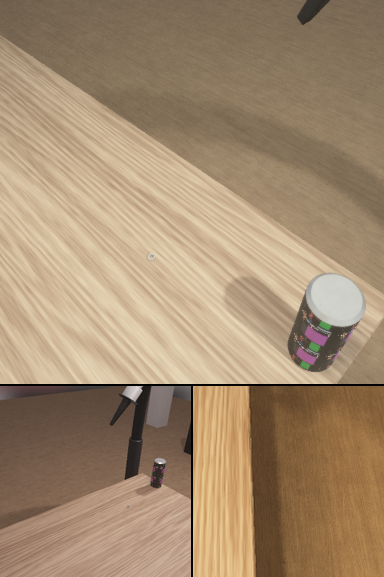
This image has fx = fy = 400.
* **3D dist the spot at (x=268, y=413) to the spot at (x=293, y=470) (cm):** 27
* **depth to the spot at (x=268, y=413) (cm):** 148
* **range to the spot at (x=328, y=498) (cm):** 128
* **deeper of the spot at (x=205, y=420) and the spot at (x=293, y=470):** spot at (x=293, y=470)
